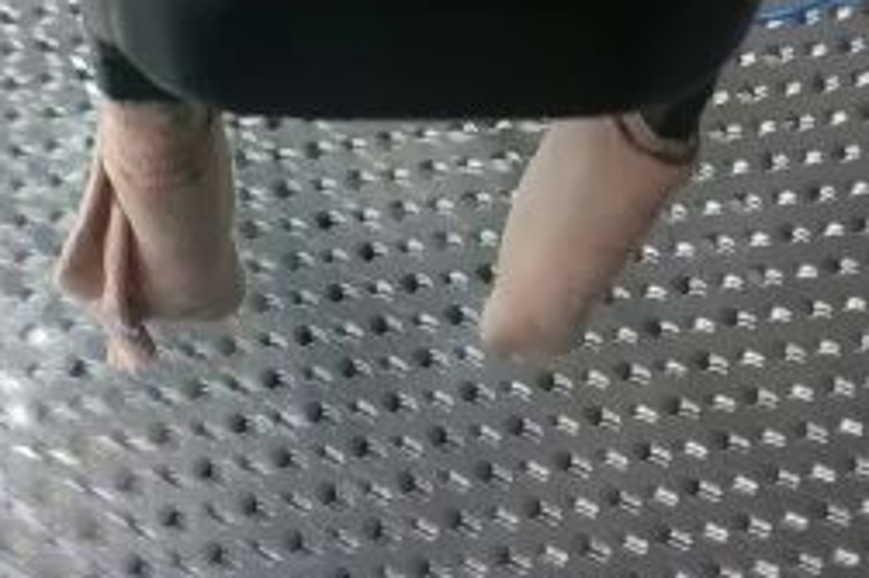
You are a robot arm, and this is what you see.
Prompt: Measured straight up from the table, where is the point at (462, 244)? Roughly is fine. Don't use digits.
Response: Zero millimetres

